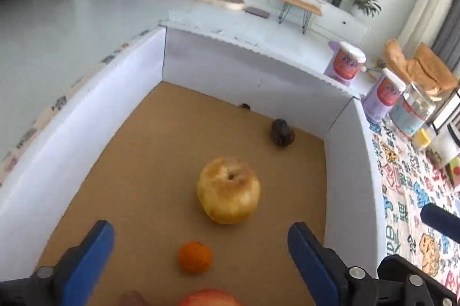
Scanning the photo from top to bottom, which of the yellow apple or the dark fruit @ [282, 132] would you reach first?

the dark fruit

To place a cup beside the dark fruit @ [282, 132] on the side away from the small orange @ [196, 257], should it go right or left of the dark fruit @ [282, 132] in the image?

right

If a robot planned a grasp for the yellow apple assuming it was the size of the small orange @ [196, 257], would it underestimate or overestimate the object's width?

underestimate

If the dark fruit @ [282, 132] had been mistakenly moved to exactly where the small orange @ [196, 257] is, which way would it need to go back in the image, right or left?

right

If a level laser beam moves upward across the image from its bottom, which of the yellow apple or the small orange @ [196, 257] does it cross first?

the small orange

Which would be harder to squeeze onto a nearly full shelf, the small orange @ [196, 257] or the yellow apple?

the yellow apple

